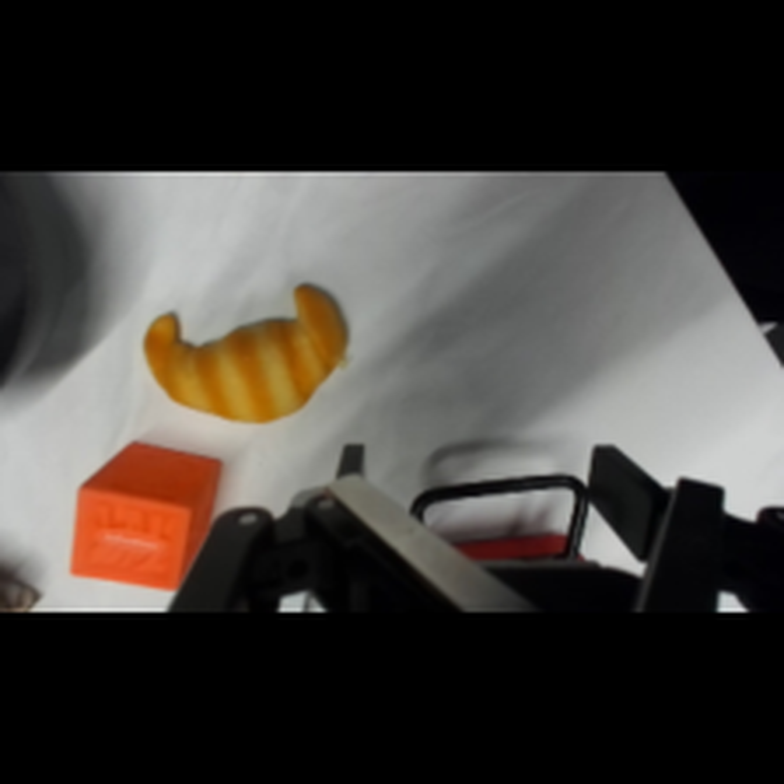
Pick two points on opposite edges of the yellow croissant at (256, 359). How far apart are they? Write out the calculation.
Physical size ≈ 10.6 cm
Opposite edges: (154, 381), (346, 341)
Size in pixels = √((346 - 154)² + (381 - 341)²) = 196 px
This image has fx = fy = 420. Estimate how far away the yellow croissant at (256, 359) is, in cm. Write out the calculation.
Depth = focal length × physical size / size in pixels = 420 × 10.6 / 196 = 22.7 cm
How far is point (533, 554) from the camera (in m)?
0.288
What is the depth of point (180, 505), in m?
0.219
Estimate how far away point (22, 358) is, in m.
0.182
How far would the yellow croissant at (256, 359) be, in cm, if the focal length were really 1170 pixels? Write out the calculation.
Depth = focal length × physical size / size in pixels = 1170 × 10.6 / 196 = 63.3 cm
